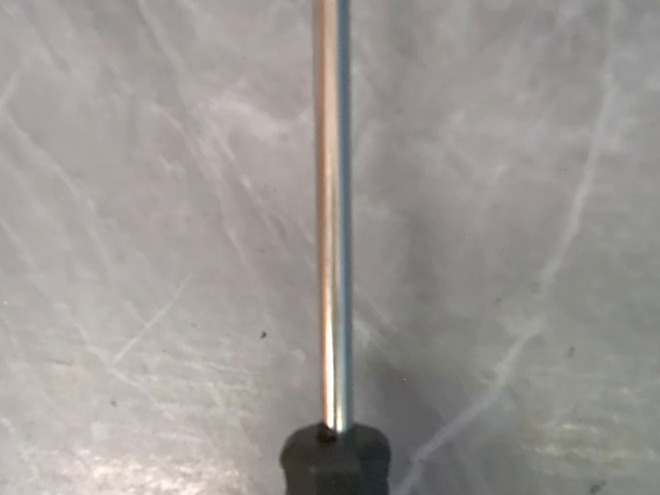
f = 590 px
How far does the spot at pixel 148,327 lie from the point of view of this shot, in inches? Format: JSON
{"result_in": 4.2}
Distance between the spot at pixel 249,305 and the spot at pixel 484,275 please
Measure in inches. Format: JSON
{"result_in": 1.6}
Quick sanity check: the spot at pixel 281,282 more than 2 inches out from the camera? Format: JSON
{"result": true}
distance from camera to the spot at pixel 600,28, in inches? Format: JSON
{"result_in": 3.8}
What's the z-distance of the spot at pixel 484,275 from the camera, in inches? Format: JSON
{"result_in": 3.9}
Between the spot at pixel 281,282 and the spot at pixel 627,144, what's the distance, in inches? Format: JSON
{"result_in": 2.4}
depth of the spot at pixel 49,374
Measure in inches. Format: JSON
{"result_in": 4.3}
